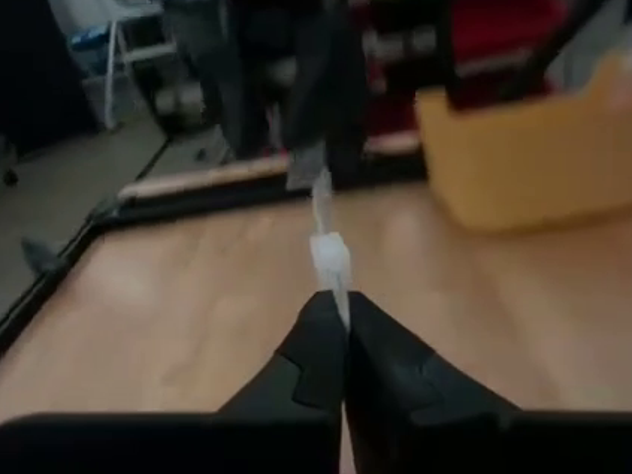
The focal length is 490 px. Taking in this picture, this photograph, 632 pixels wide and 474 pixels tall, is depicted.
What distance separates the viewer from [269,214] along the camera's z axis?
639 mm

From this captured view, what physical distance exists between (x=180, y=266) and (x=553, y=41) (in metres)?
0.523

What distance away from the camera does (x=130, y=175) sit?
10.855ft

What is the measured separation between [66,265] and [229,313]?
0.836ft

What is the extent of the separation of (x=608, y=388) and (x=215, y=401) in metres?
0.275

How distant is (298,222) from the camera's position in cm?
60.7

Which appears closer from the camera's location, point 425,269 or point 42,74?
point 425,269

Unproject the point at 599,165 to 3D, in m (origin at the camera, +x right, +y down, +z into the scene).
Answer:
(0.266, -0.067, 0.460)

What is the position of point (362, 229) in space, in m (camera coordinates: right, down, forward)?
(0.053, -0.009, 0.563)

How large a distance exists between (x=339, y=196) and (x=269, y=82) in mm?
399

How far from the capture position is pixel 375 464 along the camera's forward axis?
7.8 cm

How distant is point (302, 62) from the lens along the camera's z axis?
0.820ft

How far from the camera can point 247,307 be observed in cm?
47.0

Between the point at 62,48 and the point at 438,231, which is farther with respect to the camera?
the point at 62,48

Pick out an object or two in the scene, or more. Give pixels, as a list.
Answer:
- thin white strip (329, 263)

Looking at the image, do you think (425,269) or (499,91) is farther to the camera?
(499,91)

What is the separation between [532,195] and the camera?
47.2cm

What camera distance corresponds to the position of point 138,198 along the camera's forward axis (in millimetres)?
737
